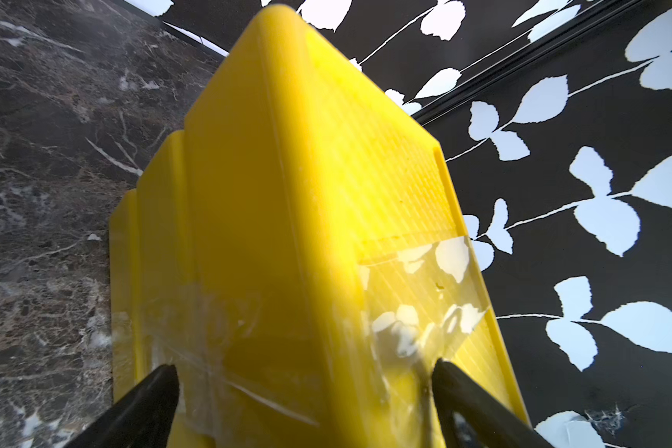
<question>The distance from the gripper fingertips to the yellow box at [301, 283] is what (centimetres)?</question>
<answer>4.5 centimetres</answer>
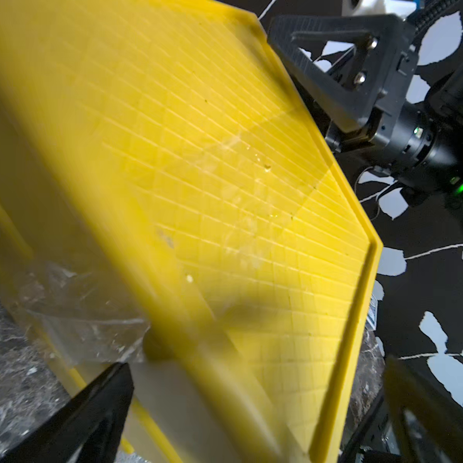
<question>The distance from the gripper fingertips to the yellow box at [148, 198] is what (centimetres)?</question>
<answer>7.0 centimetres</answer>
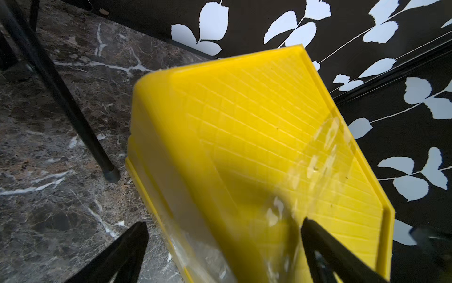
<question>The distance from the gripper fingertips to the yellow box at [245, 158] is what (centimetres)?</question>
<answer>4.1 centimetres</answer>
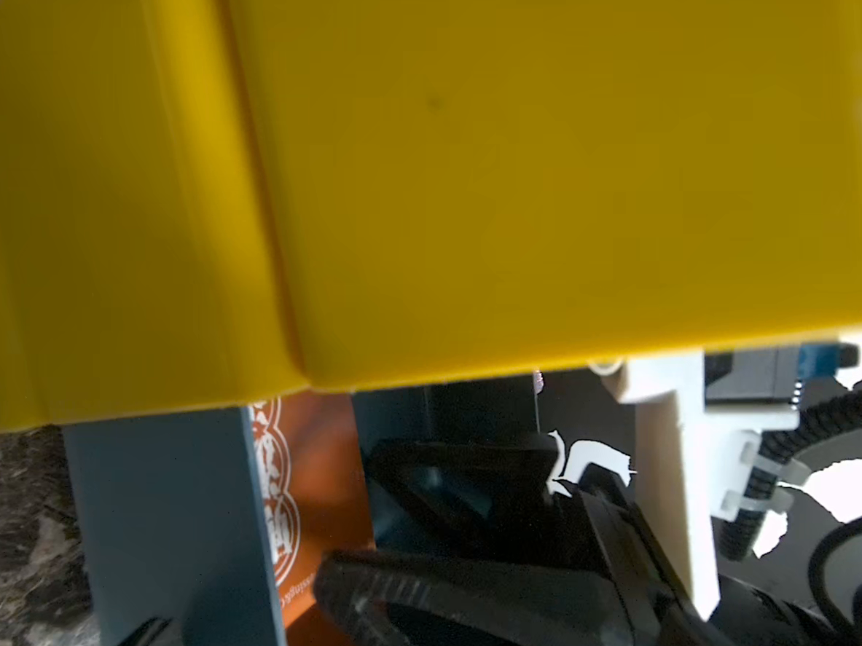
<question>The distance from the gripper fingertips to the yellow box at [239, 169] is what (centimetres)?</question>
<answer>8.3 centimetres</answer>
